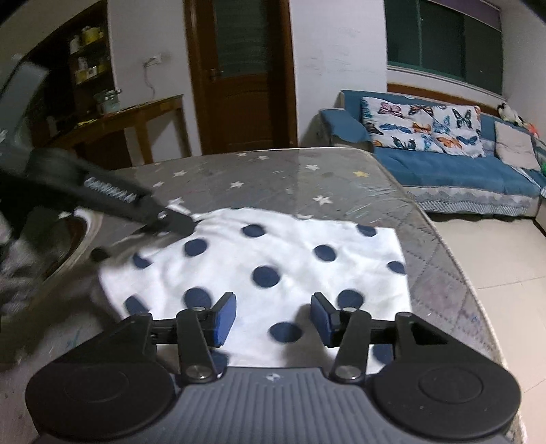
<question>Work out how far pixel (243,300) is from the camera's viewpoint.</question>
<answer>15.1 centimeters</answer>
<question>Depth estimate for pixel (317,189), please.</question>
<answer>32.2 centimeters</answer>
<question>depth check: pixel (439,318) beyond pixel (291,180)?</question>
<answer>no</answer>
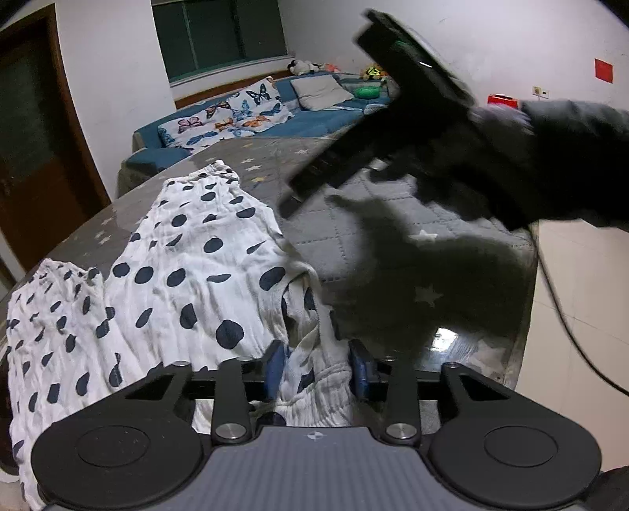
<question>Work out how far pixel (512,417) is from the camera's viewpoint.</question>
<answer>5.5 centimeters</answer>
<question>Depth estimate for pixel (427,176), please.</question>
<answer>18.7 centimeters</answer>
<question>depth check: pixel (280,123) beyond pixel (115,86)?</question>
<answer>yes</answer>
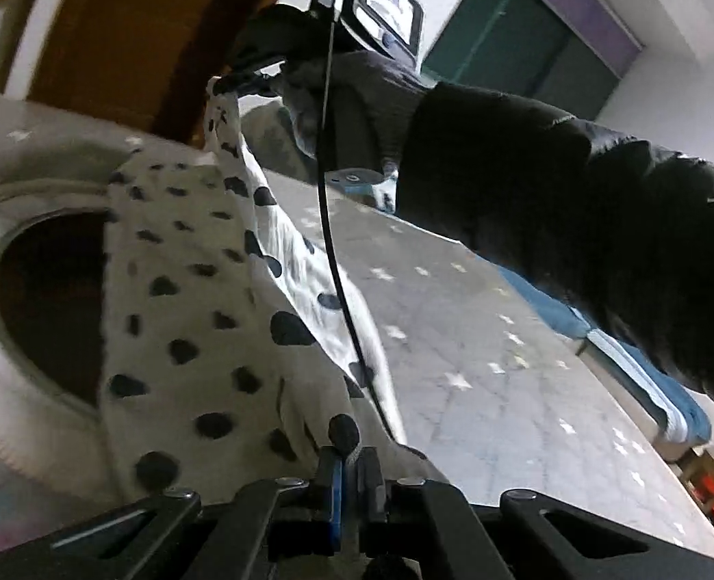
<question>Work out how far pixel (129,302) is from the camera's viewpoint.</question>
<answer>28.6 centimeters</answer>
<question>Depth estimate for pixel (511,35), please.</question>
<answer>307.8 centimeters</answer>
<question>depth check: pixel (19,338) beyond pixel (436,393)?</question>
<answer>no</answer>
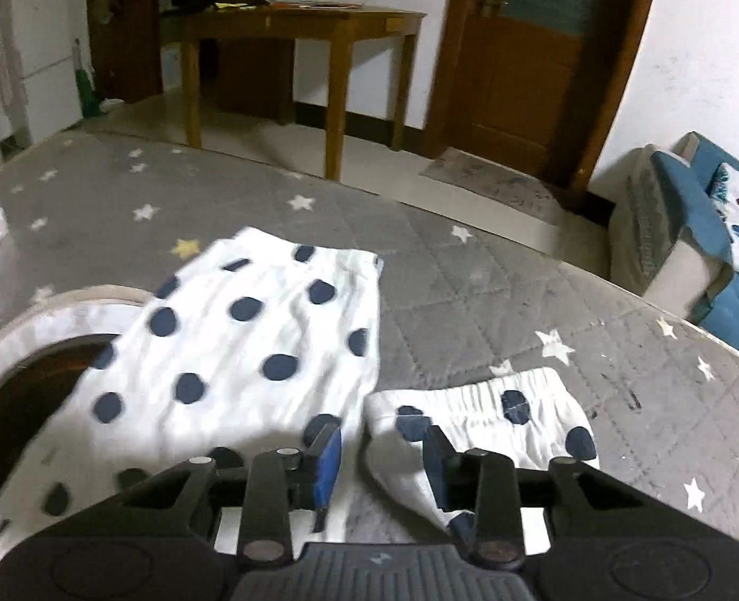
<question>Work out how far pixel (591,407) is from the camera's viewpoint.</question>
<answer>21.0 centimeters</answer>
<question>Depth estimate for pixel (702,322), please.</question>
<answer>89.6 centimeters</answer>
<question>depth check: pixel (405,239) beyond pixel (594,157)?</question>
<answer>no</answer>
